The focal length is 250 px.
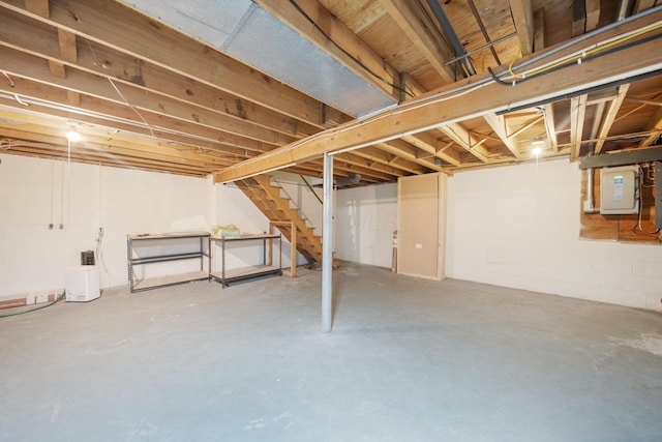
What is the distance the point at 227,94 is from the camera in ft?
7.30

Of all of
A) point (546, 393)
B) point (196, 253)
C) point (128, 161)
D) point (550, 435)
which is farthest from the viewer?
point (196, 253)

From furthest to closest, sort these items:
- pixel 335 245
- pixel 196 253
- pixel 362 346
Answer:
pixel 335 245
pixel 196 253
pixel 362 346

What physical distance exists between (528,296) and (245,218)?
17.7 feet

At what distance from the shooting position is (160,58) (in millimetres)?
1528

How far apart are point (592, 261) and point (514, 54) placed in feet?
12.2

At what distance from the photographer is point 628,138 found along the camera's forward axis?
3.09m

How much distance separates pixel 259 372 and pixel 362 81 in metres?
2.29

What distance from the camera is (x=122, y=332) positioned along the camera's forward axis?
8.38 ft

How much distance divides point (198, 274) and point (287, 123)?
3680 millimetres

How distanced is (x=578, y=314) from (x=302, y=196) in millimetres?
5366

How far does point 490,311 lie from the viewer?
3209 millimetres

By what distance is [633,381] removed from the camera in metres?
1.83

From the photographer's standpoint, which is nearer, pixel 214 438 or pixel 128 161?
pixel 214 438

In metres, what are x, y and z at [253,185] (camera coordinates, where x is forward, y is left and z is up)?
(5.11, 1.60, 0.73)

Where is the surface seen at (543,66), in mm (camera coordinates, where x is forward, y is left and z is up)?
(1379, -1192, 864)

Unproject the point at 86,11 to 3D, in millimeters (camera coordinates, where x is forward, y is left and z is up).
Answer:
(1268, 1261, 1077)

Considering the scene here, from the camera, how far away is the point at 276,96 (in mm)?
2092

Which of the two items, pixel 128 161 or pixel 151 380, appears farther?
pixel 128 161

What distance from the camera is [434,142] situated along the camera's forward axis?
3473 millimetres

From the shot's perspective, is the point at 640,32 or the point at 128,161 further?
the point at 128,161

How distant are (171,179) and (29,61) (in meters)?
3.36

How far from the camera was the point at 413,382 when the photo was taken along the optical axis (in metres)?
1.85
